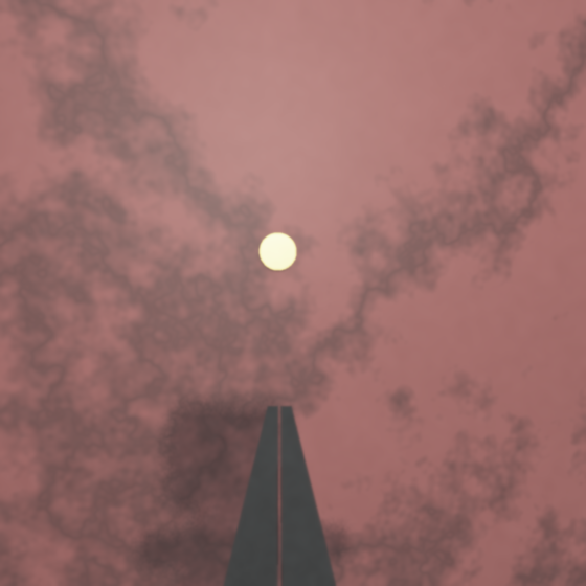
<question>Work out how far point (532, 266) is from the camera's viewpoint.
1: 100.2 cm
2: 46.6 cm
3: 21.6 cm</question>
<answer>3</answer>
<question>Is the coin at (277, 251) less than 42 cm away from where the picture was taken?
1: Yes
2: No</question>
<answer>1</answer>
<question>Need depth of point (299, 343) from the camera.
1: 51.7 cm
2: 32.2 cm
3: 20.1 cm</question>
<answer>3</answer>
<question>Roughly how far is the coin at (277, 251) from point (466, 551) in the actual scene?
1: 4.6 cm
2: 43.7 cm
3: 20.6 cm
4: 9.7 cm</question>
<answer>3</answer>
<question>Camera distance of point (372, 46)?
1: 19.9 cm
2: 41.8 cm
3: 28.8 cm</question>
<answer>1</answer>
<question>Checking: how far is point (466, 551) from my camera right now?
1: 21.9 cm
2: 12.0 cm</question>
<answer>1</answer>
